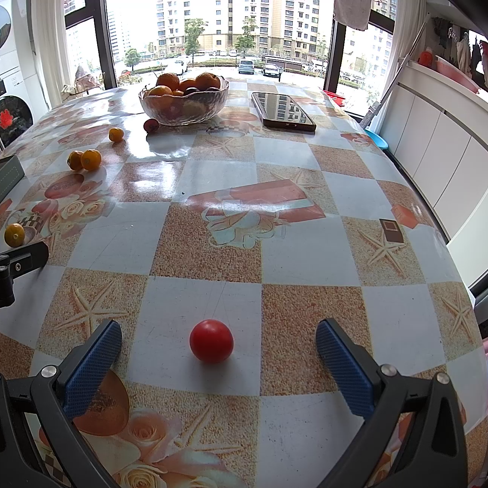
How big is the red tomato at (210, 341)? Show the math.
Actual size: about 1.9 cm
Endpoints: (189, 341), (233, 341)
Size in pixels = 233 - 189 = 44 px
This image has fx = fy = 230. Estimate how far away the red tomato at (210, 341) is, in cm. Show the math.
Distance = focal length * actual size / size in pixels = 230 * 1.9 / 44 = 9.9 cm
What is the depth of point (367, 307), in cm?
11.7
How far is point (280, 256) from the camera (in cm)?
14.0
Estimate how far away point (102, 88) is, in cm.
129.6
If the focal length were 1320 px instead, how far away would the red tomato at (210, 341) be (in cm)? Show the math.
Distance = focal length * actual size / size in pixels = 1320 * 1.9 / 44 = 57.0 cm
